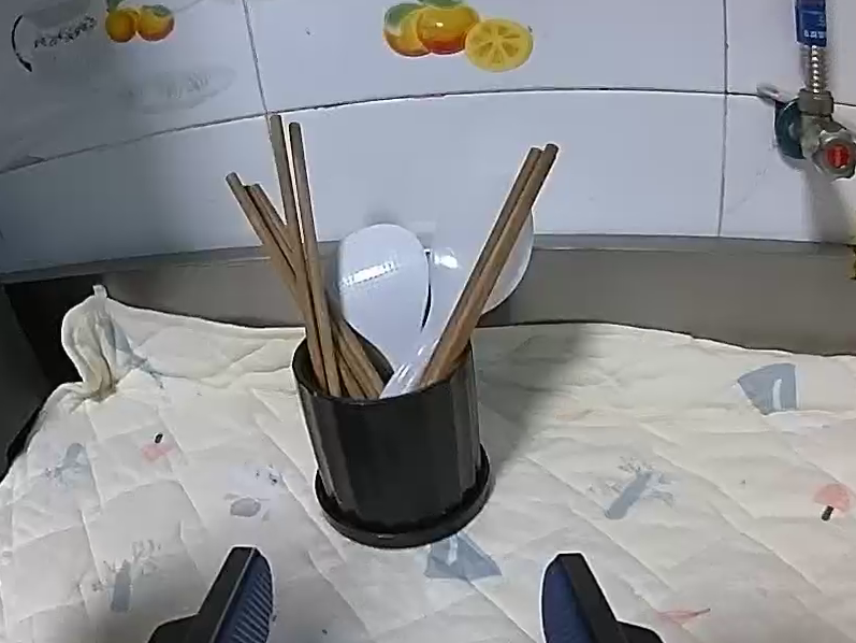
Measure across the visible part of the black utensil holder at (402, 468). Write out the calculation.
True size ~ 9.6 cm
Edge pixels: (313, 452), (478, 427)
Size in pixels = sqrt((478 - 313)**2 + (452 - 427)**2) = 167 px
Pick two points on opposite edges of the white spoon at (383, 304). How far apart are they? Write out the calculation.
True size ~ 8.5 cm
Edge pixels: (383, 224), (383, 357)
Size in pixels = 357 - 224 = 133 px
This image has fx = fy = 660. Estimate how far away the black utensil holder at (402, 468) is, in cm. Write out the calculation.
Depth = focal length * true size / size in pixels = 660 * 9.6 / 167 = 37.9 cm
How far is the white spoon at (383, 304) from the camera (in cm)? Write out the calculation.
Depth = focal length * true size / size in pixels = 660 * 8.5 / 133 = 42.2 cm
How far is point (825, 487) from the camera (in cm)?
36.5
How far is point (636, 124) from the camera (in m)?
0.41
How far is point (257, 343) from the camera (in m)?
0.54
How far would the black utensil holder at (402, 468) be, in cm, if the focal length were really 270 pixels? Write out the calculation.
Depth = focal length * true size / size in pixels = 270 * 9.6 / 167 = 15.5 cm
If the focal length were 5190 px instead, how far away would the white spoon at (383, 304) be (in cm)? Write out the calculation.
Depth = focal length * true size / size in pixels = 5190 * 8.5 / 133 = 331.7 cm
